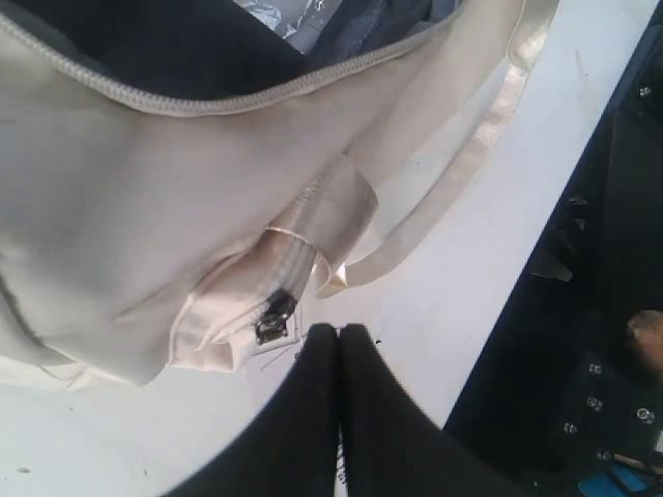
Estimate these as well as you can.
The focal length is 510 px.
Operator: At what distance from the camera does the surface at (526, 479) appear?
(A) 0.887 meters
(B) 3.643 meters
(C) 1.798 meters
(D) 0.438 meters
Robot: (D)
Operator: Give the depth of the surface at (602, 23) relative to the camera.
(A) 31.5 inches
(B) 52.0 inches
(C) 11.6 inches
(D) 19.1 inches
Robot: (D)
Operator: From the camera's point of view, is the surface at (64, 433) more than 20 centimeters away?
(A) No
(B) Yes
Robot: (B)
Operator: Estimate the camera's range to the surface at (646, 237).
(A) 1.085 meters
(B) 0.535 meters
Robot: (B)
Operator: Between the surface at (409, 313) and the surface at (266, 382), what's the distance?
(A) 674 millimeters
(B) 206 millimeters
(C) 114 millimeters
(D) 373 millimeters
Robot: (C)
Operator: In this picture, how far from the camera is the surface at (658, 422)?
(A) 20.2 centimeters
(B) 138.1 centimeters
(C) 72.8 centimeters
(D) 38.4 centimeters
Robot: (D)
